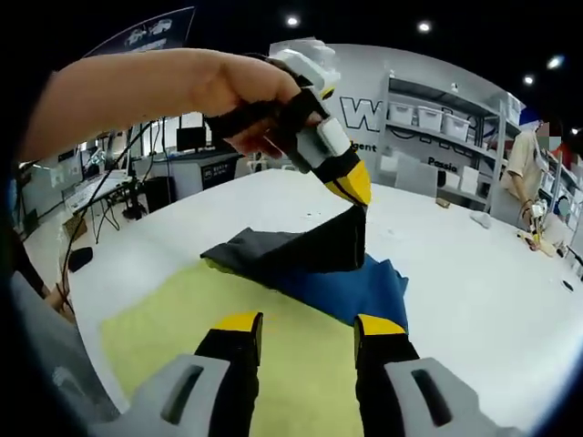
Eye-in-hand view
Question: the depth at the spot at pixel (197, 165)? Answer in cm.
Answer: 182.8

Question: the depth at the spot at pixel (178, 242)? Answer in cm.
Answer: 36.7

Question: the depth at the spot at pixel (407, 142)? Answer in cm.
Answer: 210.3

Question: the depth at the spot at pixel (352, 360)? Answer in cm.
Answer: 17.5

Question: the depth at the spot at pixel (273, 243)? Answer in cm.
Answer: 38.2

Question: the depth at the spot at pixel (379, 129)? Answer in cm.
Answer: 218.1

